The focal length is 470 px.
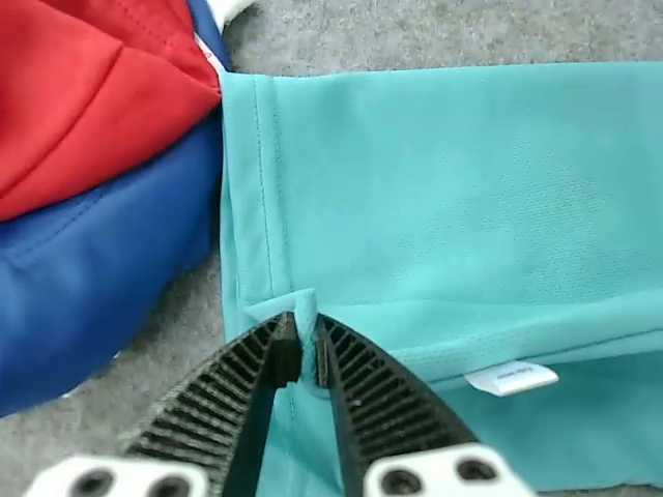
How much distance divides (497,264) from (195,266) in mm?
107

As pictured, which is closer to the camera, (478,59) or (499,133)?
(499,133)

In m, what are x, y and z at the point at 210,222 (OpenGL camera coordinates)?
(-0.039, 0.008, -0.169)

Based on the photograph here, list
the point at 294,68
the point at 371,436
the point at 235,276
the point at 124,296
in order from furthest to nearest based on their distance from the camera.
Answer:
the point at 294,68 → the point at 235,276 → the point at 124,296 → the point at 371,436

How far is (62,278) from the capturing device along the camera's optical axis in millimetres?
131

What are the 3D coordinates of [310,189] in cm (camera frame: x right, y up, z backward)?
(-0.4, 1.9, -16.3)

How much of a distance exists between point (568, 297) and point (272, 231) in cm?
10.0

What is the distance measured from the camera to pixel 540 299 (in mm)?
157

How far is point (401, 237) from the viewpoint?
6.41 inches

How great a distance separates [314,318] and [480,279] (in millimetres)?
65

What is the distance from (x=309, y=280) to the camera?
0.525 feet

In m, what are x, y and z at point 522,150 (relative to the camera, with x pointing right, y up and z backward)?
(0.070, 0.033, -0.164)

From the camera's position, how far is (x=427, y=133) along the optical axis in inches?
6.53

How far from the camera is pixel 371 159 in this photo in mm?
165

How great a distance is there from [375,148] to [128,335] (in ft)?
0.336

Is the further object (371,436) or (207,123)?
(207,123)

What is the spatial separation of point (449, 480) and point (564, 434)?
106 millimetres

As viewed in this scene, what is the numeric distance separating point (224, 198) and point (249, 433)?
0.092 m

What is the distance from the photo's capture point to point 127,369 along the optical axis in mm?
170

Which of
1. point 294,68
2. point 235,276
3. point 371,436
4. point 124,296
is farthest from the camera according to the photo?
point 294,68

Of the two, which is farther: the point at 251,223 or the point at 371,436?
the point at 251,223

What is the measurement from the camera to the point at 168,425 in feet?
0.282

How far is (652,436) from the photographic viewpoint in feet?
0.497
